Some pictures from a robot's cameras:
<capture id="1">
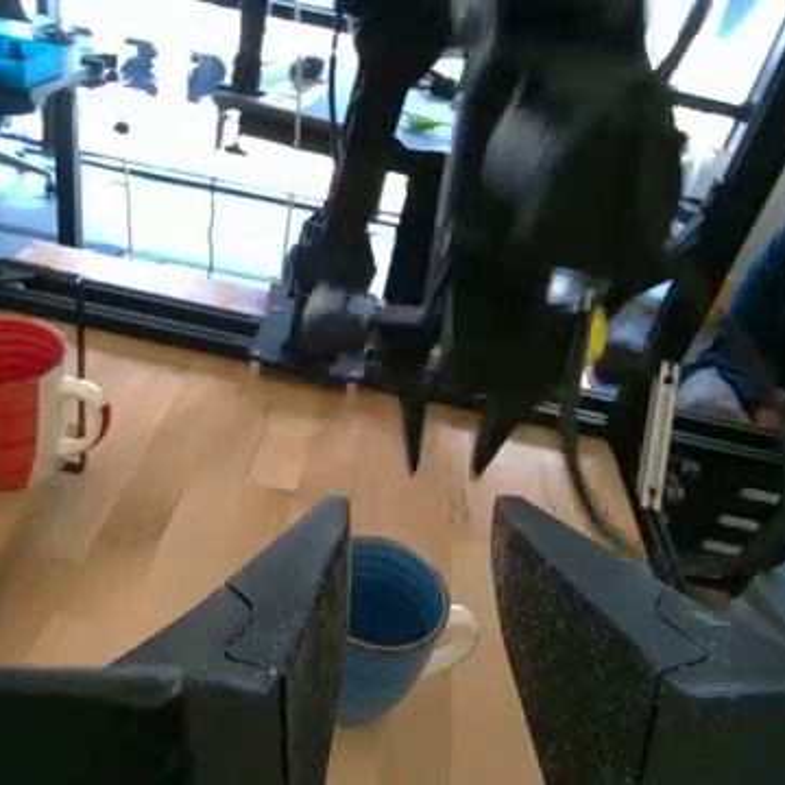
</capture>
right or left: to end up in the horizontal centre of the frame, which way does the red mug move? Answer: right
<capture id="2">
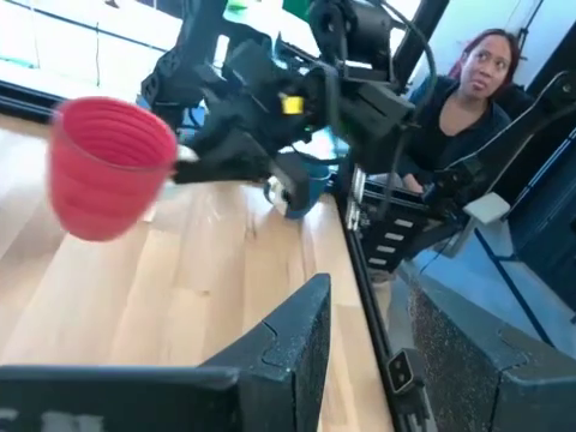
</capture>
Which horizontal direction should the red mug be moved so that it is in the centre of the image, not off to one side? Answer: right
